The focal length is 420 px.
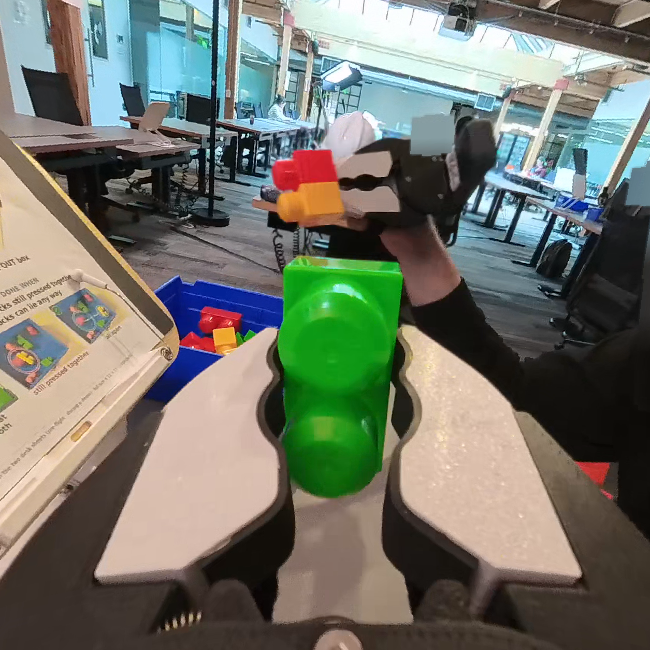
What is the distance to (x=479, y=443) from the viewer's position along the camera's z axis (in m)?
0.08

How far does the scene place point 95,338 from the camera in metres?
0.33

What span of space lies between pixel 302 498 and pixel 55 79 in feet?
13.32

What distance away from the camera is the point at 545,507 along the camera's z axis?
0.219 feet

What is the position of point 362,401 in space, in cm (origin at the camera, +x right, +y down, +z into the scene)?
(1.1, 2.1, 10.9)

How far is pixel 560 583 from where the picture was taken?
0.06 metres

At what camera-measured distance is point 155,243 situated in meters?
3.45

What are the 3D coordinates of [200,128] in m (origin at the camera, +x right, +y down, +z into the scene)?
(-1.178, -1.866, 4.371)

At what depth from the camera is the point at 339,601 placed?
0.36 m

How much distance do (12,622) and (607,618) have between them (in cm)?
8.0

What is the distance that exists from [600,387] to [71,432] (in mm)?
503

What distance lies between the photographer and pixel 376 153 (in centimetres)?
44.8

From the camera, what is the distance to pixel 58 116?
11.418 feet

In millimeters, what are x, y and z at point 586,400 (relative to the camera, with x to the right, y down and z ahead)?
(302, 89, 457)

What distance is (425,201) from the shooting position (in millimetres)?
458
